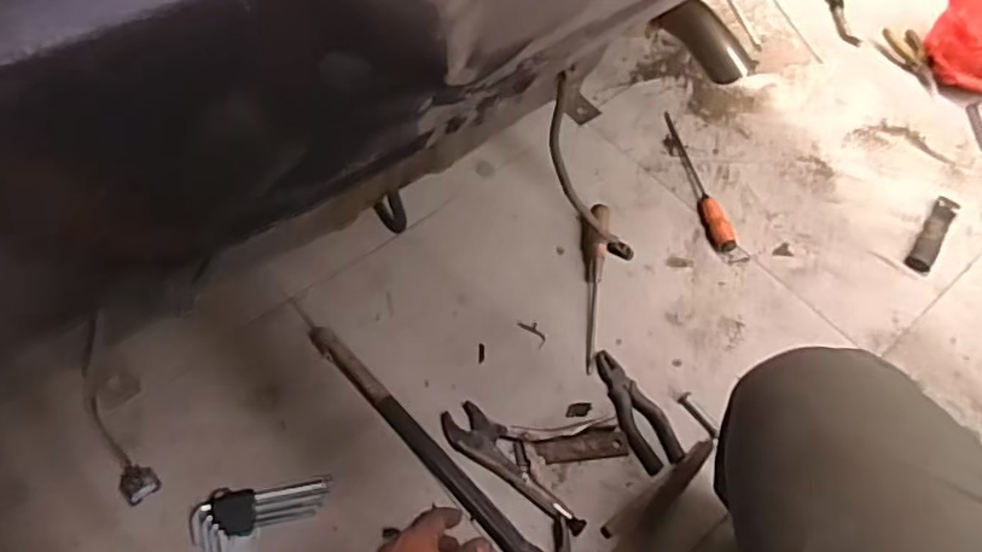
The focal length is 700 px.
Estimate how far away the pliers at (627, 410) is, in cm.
93.7
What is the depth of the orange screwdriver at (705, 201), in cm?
113.8
